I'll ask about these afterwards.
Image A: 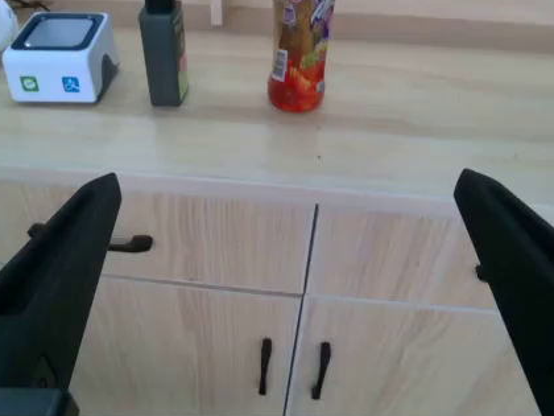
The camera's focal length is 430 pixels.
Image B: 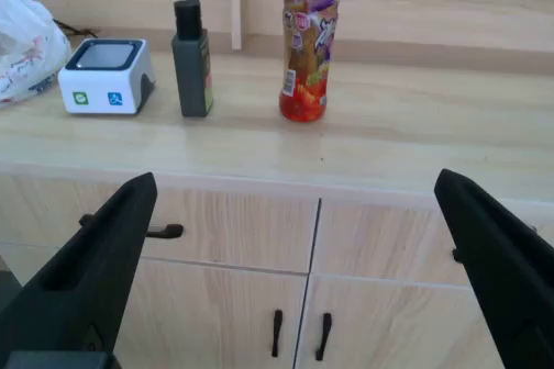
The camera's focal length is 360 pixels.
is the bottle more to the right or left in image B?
left
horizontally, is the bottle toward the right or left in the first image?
left
